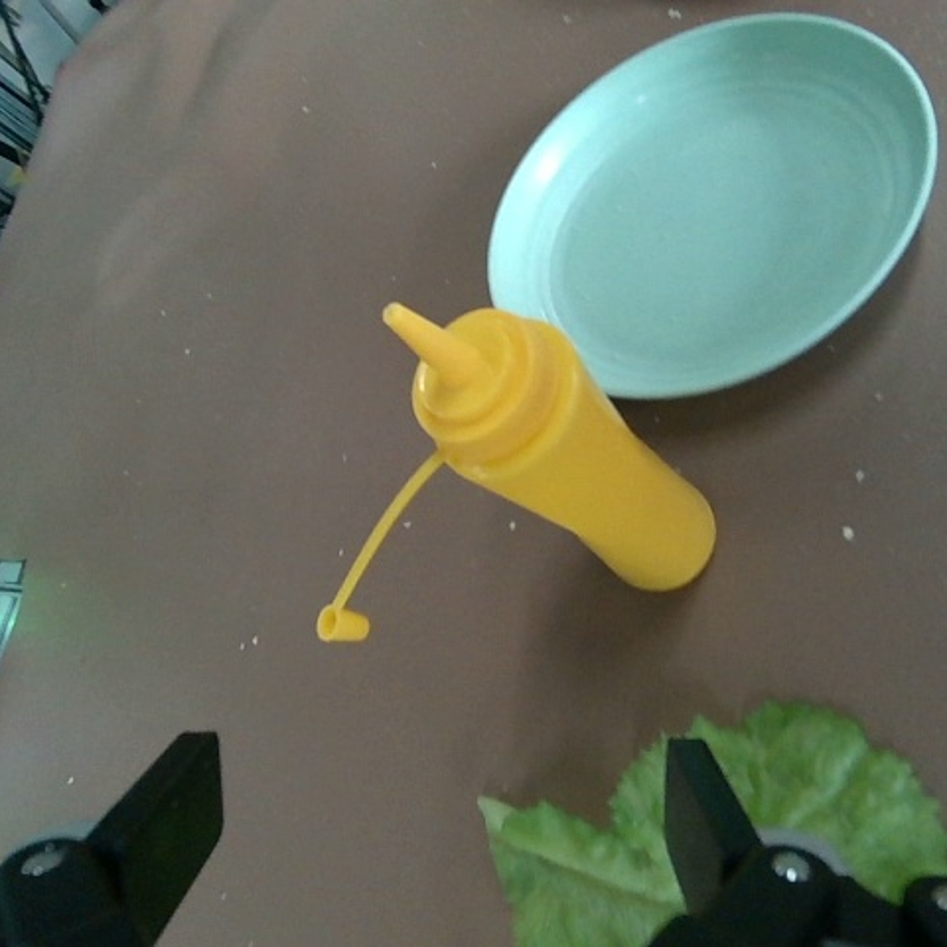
Must the yellow squeeze bottle at pixel [509, 405] travel right to line up horizontally with the gripper, which stays where it is? (yes/no) no
Which side of the gripper jaws is the leaf at pixel [584, 886] on in the image, right or left? right
Image question: is the yellow squeeze bottle at pixel [509, 405] up or down from the leaf at pixel [584, 886]? up
Is the yellow squeeze bottle at pixel [509, 405] farther from the camera than the leaf at pixel [584, 886]? Answer farther if so, closer if not. closer
